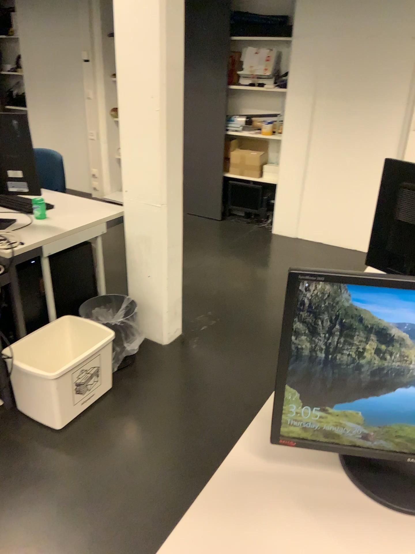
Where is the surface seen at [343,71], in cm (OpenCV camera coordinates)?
(107, -156, 361)

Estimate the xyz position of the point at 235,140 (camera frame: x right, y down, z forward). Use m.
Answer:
(0.28, -1.26, 4.46)

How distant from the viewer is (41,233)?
209 cm

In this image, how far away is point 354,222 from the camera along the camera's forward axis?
398cm

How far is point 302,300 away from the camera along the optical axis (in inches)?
31.0

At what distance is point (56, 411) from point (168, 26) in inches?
68.0

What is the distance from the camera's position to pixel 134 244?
94.1 inches

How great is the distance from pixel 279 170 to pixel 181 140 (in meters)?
0.95

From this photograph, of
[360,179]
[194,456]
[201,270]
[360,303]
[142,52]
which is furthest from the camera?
[360,179]

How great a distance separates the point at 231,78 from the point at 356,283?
389 cm

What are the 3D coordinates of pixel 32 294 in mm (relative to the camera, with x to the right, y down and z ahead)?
(-816, 109, 2158)

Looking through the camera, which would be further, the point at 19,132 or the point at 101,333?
the point at 101,333

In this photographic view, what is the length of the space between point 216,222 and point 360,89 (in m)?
1.80

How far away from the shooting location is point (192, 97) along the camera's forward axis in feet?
14.4

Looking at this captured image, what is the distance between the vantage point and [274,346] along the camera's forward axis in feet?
8.68

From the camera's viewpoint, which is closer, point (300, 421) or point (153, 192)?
point (300, 421)

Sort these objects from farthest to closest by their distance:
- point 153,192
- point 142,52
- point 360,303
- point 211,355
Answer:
point 211,355, point 153,192, point 142,52, point 360,303

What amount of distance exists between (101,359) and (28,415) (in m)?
0.39

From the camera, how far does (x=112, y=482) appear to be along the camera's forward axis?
176cm

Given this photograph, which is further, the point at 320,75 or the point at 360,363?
the point at 320,75

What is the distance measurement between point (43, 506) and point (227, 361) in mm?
1151

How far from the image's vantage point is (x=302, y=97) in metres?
3.82

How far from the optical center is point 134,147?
7.17 feet
